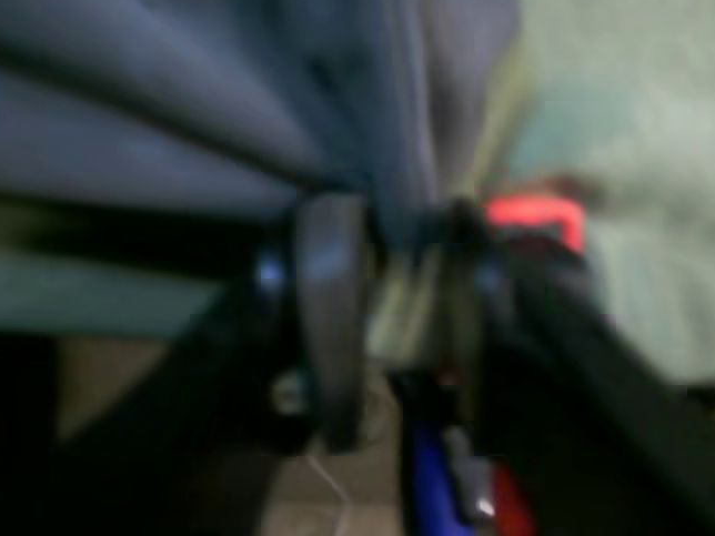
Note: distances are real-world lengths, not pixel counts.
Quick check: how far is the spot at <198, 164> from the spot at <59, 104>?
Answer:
approx 1.0 inches
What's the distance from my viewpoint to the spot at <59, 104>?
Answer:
Maybe 4.5 inches.
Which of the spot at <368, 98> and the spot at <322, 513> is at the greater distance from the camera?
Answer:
That would be the spot at <322, 513>.
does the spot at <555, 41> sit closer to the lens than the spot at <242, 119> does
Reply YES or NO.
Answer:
NO
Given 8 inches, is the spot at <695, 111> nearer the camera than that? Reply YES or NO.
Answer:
YES
